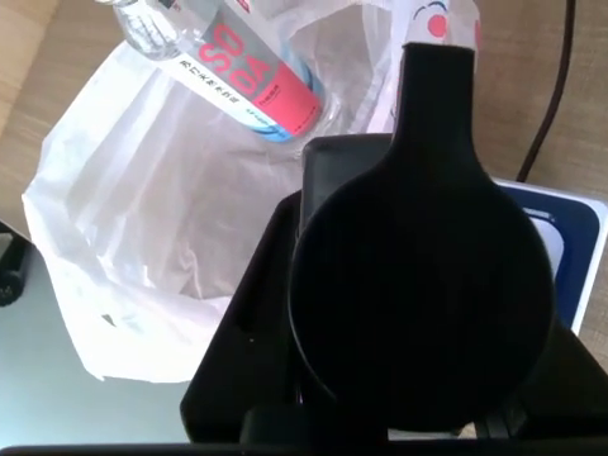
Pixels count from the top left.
Q1. Where along the depth axis is the spot at pixel (110,432), counting from the camera?
A1. It's about 128.3 centimetres away.

Q2. Where along the depth axis is the spot at pixel (31,300), counting from the camera?
A2. It's about 160.9 centimetres away.

Q3. Where along the depth axis is the spot at pixel (599,288), counting from the camera?
A3. It's about 21.1 centimetres away.

